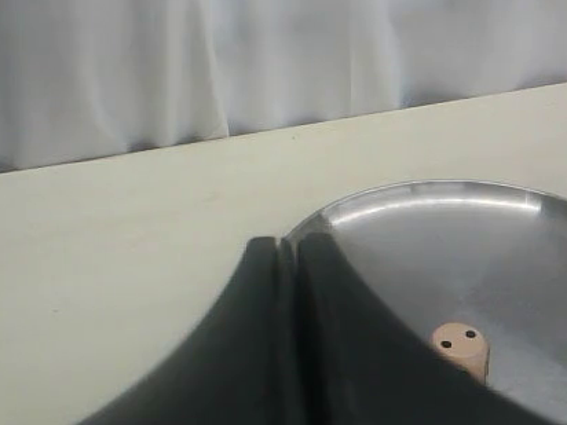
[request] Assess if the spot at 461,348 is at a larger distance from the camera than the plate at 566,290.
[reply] no
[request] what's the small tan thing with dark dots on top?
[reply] it looks like a small, rounded wooden piece with dark holes or dots in it.
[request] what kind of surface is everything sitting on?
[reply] it's a plain, cream-coloured tabletop.
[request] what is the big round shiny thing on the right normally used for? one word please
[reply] serving
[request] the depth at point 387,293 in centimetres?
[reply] 44.9
